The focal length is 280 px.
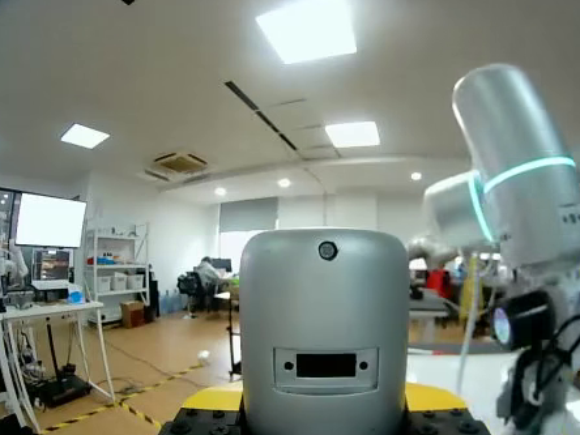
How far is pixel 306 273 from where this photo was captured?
0.068 meters

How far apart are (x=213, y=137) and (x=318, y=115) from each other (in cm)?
137.9

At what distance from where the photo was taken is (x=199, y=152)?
3837mm

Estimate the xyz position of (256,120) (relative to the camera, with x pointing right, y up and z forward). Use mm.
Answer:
(-406, 1130, 3080)

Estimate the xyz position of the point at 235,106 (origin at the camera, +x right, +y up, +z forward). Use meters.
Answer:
(-0.595, 1.189, 2.749)

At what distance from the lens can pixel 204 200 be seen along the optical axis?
585.2 centimetres

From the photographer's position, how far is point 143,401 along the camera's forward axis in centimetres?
149.1

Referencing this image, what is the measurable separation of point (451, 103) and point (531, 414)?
300.5cm

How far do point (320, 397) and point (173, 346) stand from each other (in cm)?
350.0

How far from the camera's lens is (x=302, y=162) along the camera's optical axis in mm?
4259

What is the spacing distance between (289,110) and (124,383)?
307.3 cm

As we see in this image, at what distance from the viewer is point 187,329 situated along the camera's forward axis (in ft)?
12.228

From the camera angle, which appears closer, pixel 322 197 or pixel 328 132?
pixel 328 132

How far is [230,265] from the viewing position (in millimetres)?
5678

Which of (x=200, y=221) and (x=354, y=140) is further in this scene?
(x=200, y=221)

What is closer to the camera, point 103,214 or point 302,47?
point 302,47

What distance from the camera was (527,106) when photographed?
0.508 ft

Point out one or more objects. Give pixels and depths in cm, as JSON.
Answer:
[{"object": "probe", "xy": [325, 375], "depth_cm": 6.3}]
